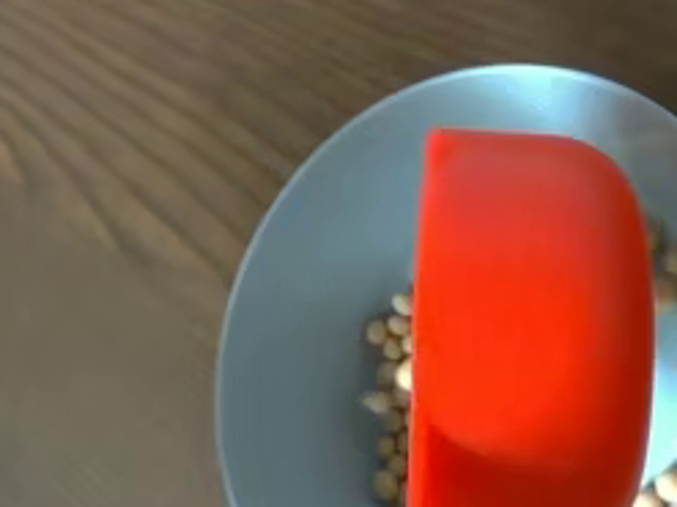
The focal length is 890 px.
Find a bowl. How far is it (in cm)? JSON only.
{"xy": [327, 267], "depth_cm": 20.8}
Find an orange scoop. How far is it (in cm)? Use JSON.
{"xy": [535, 289], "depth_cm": 10.4}
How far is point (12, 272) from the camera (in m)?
0.387
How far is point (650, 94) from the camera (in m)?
0.241
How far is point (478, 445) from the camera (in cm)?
10.1
